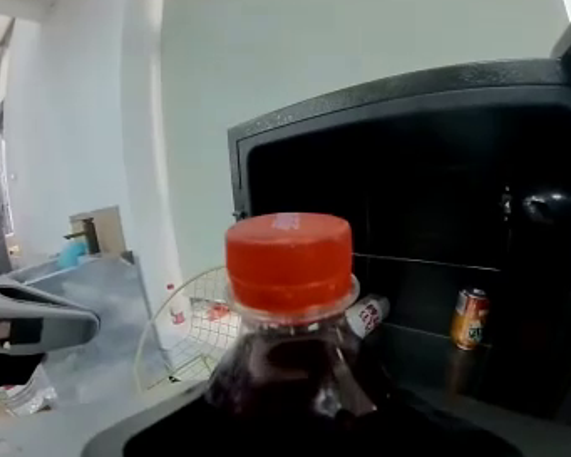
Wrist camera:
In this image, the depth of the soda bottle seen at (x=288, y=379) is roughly 7 cm.
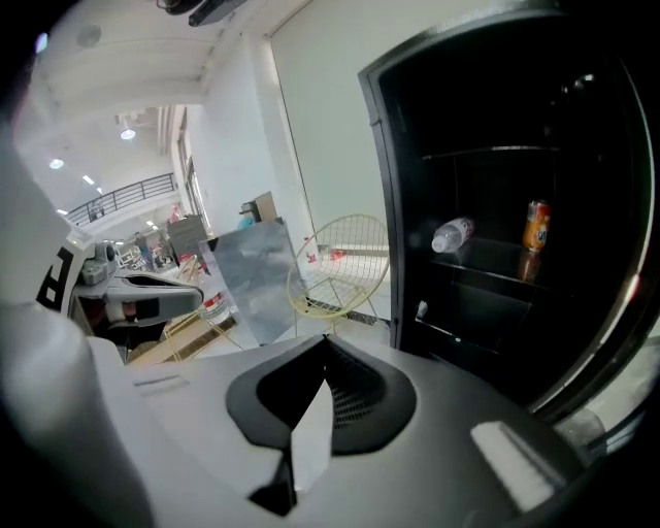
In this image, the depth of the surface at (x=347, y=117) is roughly 67 cm.
